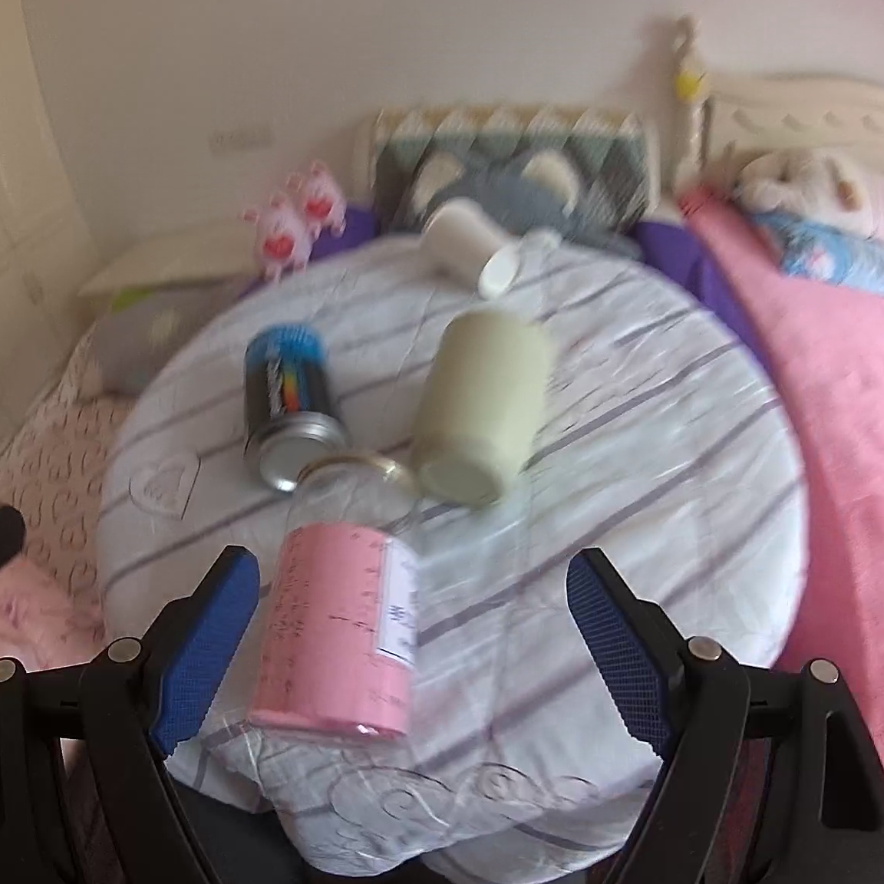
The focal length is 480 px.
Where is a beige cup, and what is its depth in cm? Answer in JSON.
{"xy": [481, 406], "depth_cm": 25.4}
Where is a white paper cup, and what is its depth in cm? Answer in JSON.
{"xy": [464, 239], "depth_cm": 42.6}
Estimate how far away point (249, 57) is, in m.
1.02
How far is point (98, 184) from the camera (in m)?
1.43
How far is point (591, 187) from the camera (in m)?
0.92
